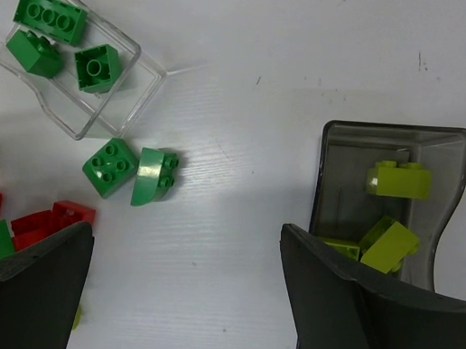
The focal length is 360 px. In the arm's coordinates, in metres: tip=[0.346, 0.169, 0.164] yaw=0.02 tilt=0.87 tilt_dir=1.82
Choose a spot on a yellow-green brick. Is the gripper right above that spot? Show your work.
Yellow-green brick: at (394, 179)
Going straight down, the gripper lands at: (240, 202)
Error right in the picture ~ 0.106 m
Error up in the picture ~ 0.021 m
Picture right, in the arm's axes = (cos(yaw), sin(yaw)) = (cos(0.02), sin(0.02)) = (1.000, 0.020)
Picture up, in the arm's axes = (-sin(yaw), cos(yaw)) = (-0.020, 1.000)
Move = error right * picture right + error up * picture up = 0.106 * (1.000, 0.020) + 0.021 * (-0.020, 1.000) = (0.106, 0.023) m
New position = tip + move = (0.346, 0.169) + (0.106, 0.023) = (0.452, 0.192) m
Distance to move = sqrt(0.106**2 + 0.023**2) = 0.108 m
Lined up (within 0.02 m)? 0.108 >= 0.02, so no
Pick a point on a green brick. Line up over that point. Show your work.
Green brick: at (39, 58)
Going straight down, the gripper lands at: (240, 202)
Error right in the picture ~ -0.159 m
Error up in the picture ~ 0.119 m
Picture right, in the arm's axes = (cos(yaw), sin(yaw)) = (cos(0.02), sin(0.02)) = (1.000, 0.020)
Picture up, in the arm's axes = (-sin(yaw), cos(yaw)) = (-0.020, 1.000)
Move = error right * picture right + error up * picture up = -0.159 * (1.000, 0.020) + 0.119 * (-0.020, 1.000) = (-0.161, 0.116) m
New position = tip + move = (0.346, 0.169) + (-0.161, 0.116) = (0.185, 0.285) m
Distance to move = sqrt((-0.161)**2 + 0.116**2) = 0.198 m
Lined up before moving (within 0.02 m)? 0.198 >= 0.02, so no
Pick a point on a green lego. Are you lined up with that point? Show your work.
Green lego: at (111, 166)
Going straight down, the gripper lands at: (240, 202)
Error right in the picture ~ -0.105 m
Error up in the picture ~ 0.030 m
Picture right, in the arm's axes = (cos(yaw), sin(yaw)) = (cos(0.02), sin(0.02)) = (1.000, 0.020)
Picture up, in the arm's axes = (-sin(yaw), cos(yaw)) = (-0.020, 1.000)
Move = error right * picture right + error up * picture up = -0.105 * (1.000, 0.020) + 0.030 * (-0.020, 1.000) = (-0.106, 0.028) m
New position = tip + move = (0.346, 0.169) + (-0.106, 0.028) = (0.240, 0.197) m
Distance to move = sqrt((-0.106)**2 + 0.028**2) = 0.110 m
Lined up (within 0.02 m)? 0.110 >= 0.02, so no
